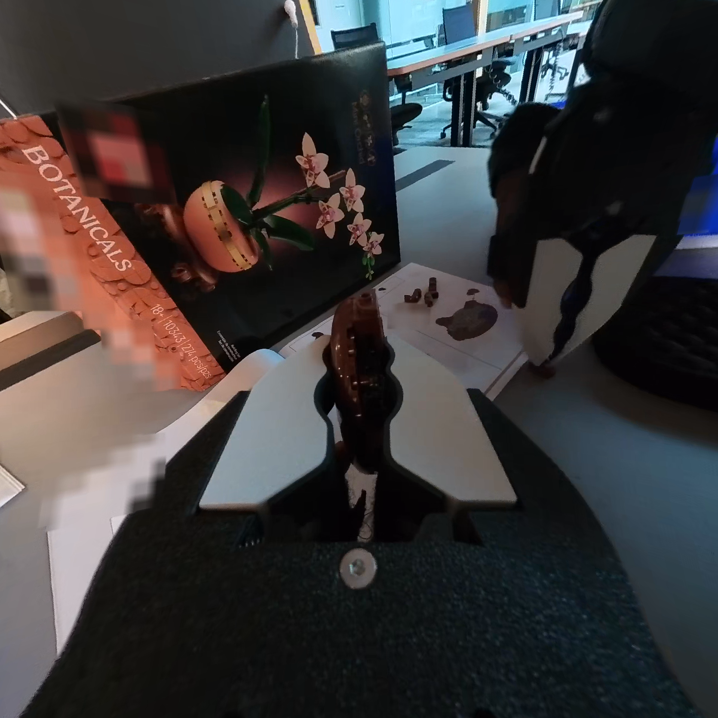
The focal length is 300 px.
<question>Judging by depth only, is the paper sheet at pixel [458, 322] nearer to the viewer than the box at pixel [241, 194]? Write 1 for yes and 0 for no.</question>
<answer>0</answer>
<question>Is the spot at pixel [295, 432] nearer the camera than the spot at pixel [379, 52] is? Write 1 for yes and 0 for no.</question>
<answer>1</answer>
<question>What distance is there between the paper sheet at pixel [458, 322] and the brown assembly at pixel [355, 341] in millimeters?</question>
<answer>approx. 192 mm</answer>
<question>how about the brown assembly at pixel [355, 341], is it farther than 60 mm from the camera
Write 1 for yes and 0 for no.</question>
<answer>1</answer>
